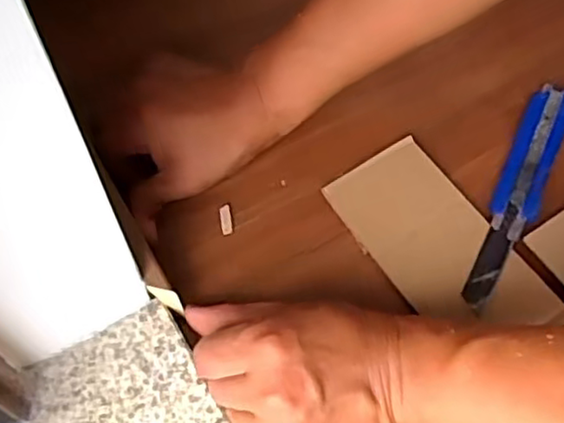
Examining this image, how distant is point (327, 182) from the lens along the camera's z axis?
0.476m

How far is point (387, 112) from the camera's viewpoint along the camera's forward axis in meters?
0.499

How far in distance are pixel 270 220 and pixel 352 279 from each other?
0.225 feet

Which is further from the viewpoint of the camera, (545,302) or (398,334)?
(545,302)

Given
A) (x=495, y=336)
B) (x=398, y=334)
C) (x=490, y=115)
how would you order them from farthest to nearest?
(x=490, y=115), (x=398, y=334), (x=495, y=336)

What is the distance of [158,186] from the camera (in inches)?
17.59

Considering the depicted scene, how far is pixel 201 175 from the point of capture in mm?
447

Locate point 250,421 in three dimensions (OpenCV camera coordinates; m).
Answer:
(-0.016, 0.111, 0.358)

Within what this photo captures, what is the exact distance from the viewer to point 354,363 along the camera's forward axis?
353 mm

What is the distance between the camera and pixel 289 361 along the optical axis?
1.112 ft

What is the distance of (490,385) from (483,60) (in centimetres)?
28.9

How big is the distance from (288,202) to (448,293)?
0.403 feet

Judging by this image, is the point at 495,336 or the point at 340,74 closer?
the point at 495,336

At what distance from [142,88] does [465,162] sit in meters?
0.235

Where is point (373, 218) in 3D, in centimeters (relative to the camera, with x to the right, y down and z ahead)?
(6.3, 0.4, 45.8)

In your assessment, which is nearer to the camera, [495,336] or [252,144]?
[495,336]

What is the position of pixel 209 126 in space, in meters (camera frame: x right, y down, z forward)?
(-0.047, -0.055, 0.430)

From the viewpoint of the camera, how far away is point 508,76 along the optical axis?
0.518m

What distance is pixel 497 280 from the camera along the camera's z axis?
0.432 meters

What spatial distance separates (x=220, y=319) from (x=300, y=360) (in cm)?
7.2

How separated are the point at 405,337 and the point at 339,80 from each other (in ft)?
0.553

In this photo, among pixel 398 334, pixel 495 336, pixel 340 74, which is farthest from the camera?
pixel 340 74

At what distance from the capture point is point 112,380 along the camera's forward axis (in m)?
0.387
